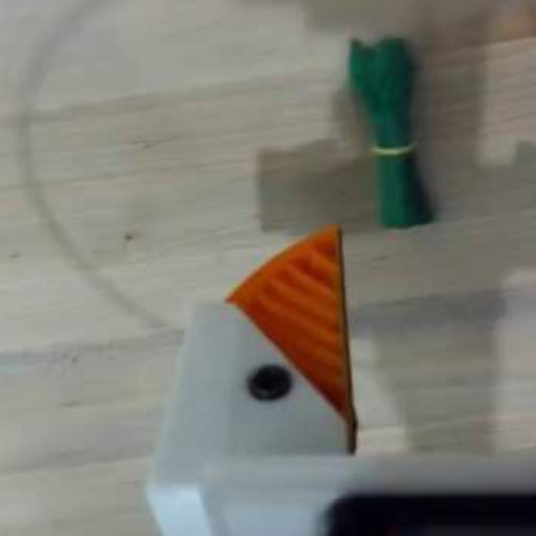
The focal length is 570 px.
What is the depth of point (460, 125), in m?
0.309
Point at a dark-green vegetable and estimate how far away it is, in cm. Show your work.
Position in the image: (388, 131)
Edges: (378, 41), (400, 227)
Size in pixels = sqrt((400 - 378)**2 + (227 - 41)**2) = 187 px
Real size ~ 9.6 cm
Depth = focal length * real size / size in pixels = 570 * 9.6 / 187 = 29.3 cm
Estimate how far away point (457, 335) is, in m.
0.333
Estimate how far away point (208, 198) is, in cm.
31.4
